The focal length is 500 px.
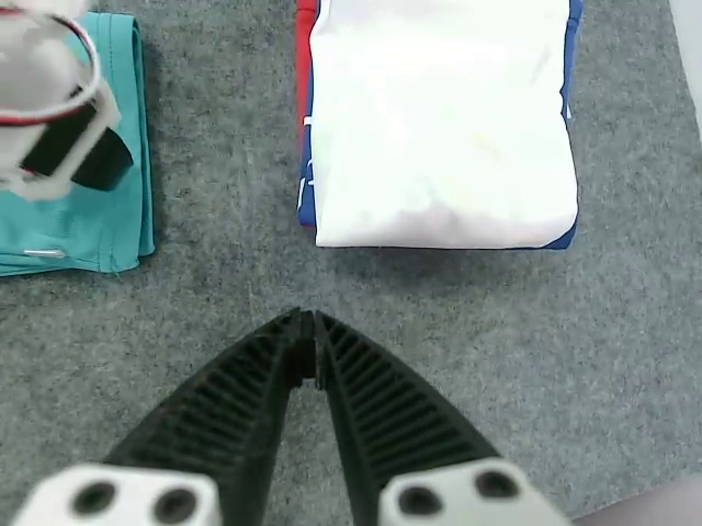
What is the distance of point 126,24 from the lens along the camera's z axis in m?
0.276

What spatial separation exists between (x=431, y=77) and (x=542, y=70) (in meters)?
0.066

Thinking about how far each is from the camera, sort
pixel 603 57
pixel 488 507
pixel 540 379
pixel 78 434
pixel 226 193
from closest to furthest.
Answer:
1. pixel 488 507
2. pixel 78 434
3. pixel 226 193
4. pixel 540 379
5. pixel 603 57

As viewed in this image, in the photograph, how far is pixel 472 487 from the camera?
7.6cm

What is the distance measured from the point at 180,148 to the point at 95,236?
0.069 meters

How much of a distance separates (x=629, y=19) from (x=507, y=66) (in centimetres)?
23.9

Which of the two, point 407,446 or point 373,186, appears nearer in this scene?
point 407,446

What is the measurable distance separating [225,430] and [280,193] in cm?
22.7

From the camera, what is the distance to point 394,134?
276mm

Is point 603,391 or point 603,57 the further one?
point 603,57

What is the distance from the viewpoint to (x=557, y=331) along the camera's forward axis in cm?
36.0

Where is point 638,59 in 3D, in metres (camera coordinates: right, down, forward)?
(0.256, -0.172, 0.435)

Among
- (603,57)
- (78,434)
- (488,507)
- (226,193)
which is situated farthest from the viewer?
(603,57)

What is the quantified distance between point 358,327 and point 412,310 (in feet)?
0.130

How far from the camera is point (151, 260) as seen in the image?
275 millimetres

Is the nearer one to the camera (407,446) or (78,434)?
(407,446)

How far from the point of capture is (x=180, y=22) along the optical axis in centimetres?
30.0

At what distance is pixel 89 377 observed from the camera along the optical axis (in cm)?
25.7

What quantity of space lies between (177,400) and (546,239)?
0.239 metres

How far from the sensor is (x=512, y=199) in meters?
0.273

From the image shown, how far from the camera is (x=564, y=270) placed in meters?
0.371

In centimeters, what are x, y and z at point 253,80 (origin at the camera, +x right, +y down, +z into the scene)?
(-5.6, -11.0, 31.0)

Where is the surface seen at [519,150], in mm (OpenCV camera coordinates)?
(98, -60, 280)
